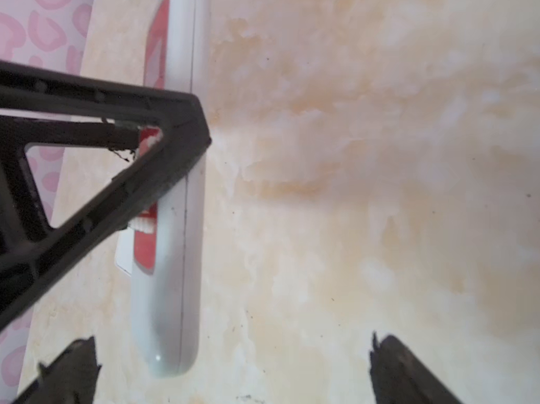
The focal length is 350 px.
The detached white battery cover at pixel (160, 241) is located 0.04 m from the end effector's fingertips.
